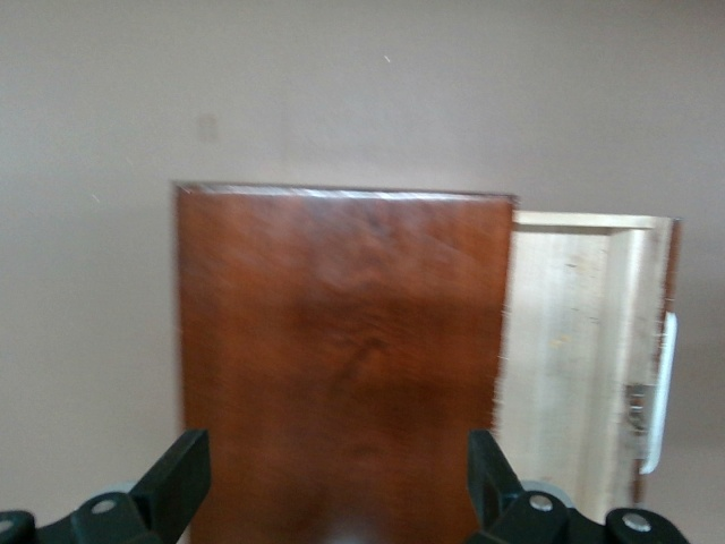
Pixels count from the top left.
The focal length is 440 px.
| fingertips to the box lid near (340, 363) along approach axis | 17.8 centimeters. |
